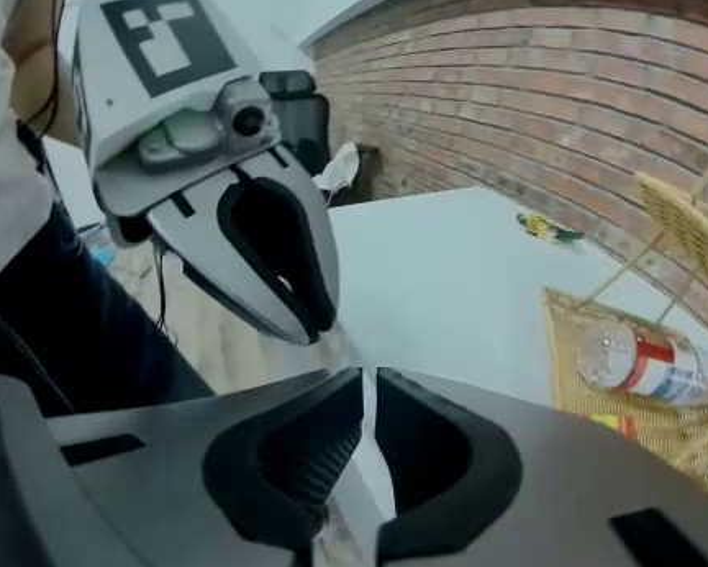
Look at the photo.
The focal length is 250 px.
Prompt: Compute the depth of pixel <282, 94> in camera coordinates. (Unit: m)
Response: Approximately 1.145 meters.

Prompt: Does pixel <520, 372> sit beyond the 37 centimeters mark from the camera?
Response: No.

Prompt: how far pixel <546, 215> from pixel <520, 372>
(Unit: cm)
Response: Approximately 50.6 centimeters.

